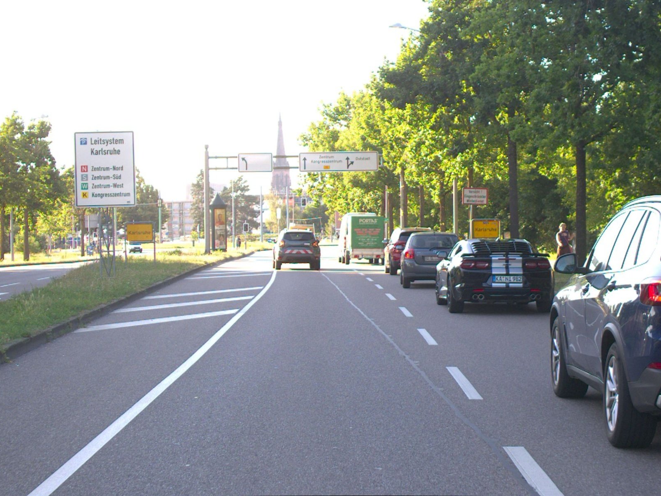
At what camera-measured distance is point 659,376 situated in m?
8.51

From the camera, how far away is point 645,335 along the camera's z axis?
29.0ft

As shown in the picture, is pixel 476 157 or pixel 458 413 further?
pixel 476 157

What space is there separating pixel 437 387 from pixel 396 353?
3692 mm

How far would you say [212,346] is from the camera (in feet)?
59.2

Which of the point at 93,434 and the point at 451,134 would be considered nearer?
the point at 93,434

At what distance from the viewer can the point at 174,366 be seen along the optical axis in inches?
611

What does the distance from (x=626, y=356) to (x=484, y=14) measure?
34.3 metres

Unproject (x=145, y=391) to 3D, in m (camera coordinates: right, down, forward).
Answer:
(-1.71, 1.32, 13.15)

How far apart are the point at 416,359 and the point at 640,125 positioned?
1847 centimetres

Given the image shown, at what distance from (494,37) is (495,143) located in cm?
947

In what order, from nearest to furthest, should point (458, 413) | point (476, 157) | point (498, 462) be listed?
point (498, 462) < point (458, 413) < point (476, 157)

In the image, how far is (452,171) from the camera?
2546 inches

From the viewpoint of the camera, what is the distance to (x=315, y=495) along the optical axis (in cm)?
809

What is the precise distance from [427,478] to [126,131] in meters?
29.9

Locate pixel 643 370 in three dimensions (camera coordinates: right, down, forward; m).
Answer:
(2.02, 0.78, 9.08)

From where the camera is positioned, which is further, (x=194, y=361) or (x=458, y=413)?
(x=194, y=361)

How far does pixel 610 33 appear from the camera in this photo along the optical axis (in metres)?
27.2

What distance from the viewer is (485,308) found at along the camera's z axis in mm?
26501

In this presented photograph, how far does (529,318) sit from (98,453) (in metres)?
15.0

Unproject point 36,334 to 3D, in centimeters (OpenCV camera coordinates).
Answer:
(-363, 106, 1757)

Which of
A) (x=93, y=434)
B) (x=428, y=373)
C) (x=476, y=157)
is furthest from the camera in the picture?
(x=476, y=157)

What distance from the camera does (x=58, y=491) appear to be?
8211 millimetres
